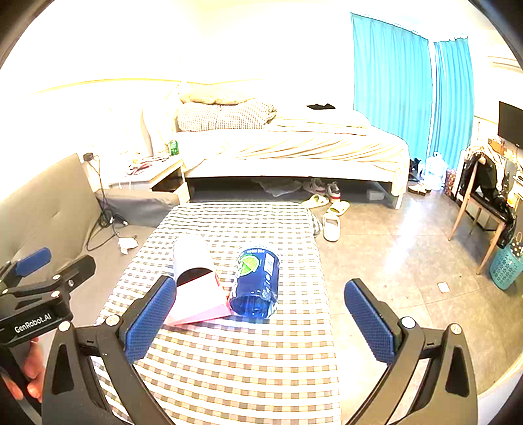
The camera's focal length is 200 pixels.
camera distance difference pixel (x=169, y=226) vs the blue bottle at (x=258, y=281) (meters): 0.2
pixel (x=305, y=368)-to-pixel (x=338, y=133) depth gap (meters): 1.1
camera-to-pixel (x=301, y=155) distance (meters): 1.4
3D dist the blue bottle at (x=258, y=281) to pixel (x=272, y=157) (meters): 1.3
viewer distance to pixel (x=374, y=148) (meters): 1.3
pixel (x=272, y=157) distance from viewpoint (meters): 1.4
